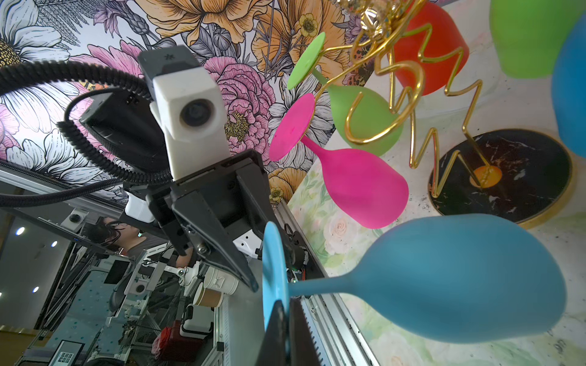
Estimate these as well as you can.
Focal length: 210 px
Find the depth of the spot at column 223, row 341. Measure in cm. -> 75.9
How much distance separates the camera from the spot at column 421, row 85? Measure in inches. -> 4.0
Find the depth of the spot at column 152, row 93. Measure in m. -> 0.123
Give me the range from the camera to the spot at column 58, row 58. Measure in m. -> 0.512
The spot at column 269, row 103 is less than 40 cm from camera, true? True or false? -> False
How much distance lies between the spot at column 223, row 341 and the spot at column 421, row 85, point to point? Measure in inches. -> 36.1
